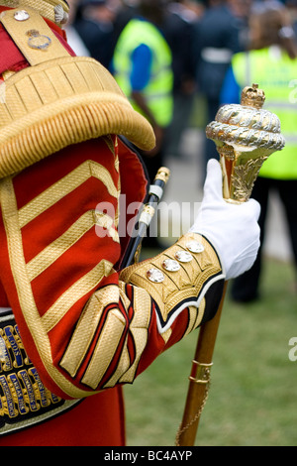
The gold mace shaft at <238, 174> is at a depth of 2.02 m.
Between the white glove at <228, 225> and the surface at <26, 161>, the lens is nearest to the surface at <26, 161>.
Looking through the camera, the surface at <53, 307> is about 1.67 m away.
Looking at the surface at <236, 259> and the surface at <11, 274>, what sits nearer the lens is the surface at <11, 274>.
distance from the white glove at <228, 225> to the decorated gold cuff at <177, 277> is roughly 0.15 m
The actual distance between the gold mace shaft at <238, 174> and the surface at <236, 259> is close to 0.18 m.
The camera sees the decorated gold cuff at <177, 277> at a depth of 1.86 m.
